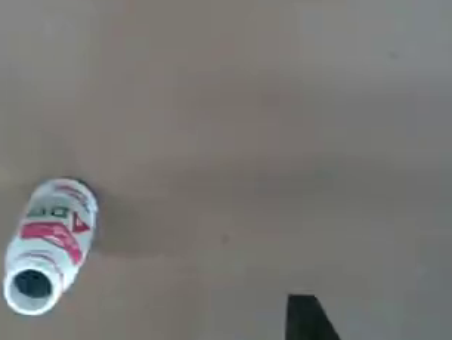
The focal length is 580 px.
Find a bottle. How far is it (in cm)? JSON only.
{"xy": [53, 243], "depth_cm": 42.0}
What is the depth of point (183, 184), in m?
0.577
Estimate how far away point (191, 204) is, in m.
0.580
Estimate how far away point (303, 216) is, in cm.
58.6
